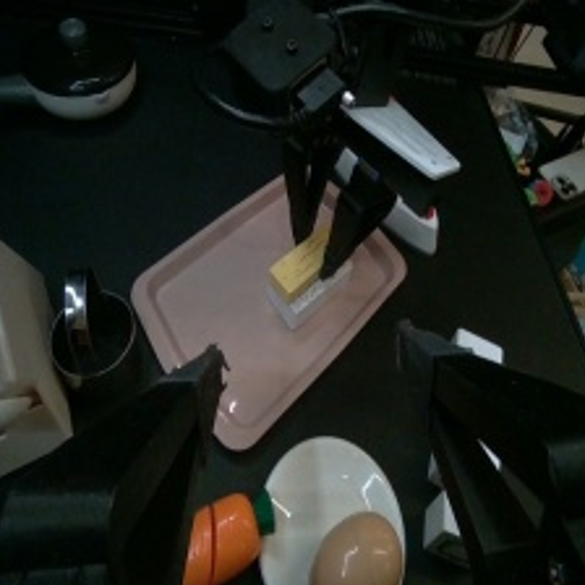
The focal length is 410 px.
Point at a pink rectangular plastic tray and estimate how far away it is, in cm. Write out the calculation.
Pixel: (205, 296)
Edge pixels: (197, 232), (330, 365)
Size in pixels = √((330 − 197)² + (365 − 232)²) = 188 px
Real size ≈ 17.5 cm
Distance from the camera = focal length × real size / size in pixels = 410 × 17.5 / 188 = 38.2 cm
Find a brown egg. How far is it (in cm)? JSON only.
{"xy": [356, 562], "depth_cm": 24.4}
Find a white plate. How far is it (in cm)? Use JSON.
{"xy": [296, 515], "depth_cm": 30.2}
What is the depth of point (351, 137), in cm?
23.5
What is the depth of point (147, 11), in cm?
59.5
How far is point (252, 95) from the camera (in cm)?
18.8
